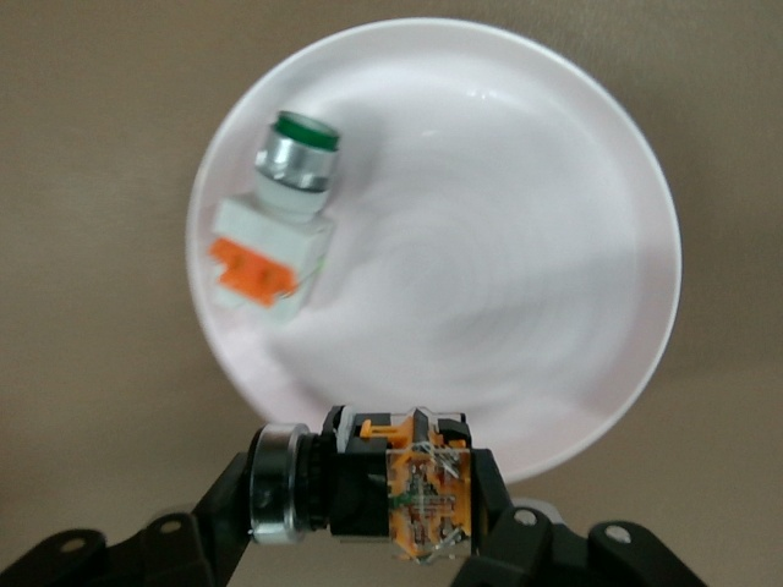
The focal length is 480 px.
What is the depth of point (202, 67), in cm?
18.3
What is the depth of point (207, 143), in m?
0.19
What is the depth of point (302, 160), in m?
0.16
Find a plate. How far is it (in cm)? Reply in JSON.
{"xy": [498, 284], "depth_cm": 18.8}
